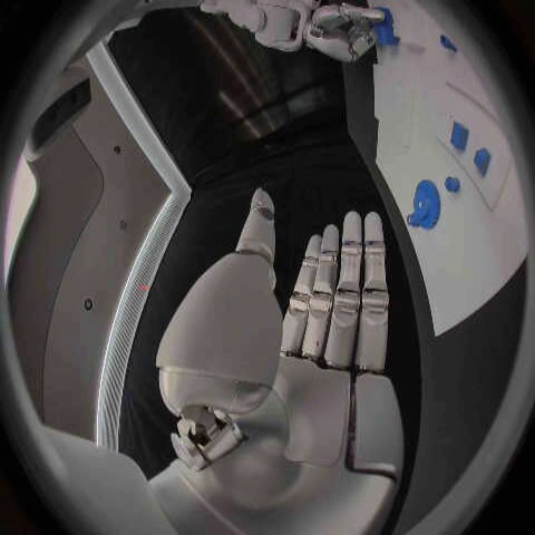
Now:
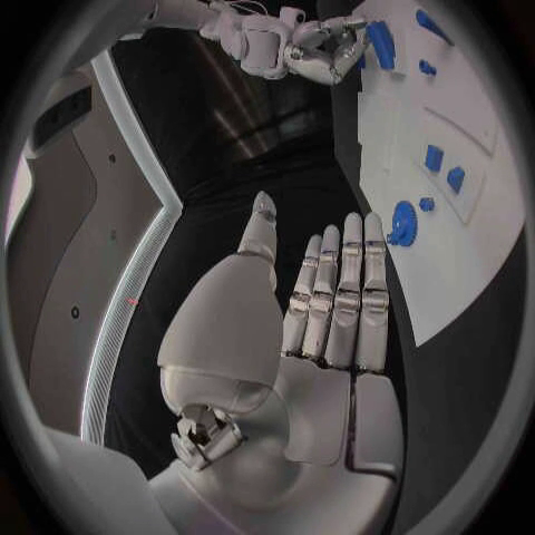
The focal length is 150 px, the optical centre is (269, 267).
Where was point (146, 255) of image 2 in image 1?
[156, 242]
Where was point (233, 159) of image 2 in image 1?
[241, 140]
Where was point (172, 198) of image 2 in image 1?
[180, 183]
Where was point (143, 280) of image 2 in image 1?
[154, 267]
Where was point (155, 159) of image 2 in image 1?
[161, 146]
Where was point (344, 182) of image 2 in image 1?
[357, 161]
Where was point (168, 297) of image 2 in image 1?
[180, 282]
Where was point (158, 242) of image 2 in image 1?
[168, 228]
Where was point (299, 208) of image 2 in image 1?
[310, 188]
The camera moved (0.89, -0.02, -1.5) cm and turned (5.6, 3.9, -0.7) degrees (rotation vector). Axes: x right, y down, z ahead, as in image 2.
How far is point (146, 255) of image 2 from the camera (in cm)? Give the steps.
Match in image 1: (156, 242)
Lens distortion: too large to triangulate
Depth ≈ 121.6 cm
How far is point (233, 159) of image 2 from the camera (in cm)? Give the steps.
Match in image 1: (241, 140)
Lens distortion: too large to triangulate
Depth ≈ 120.0 cm
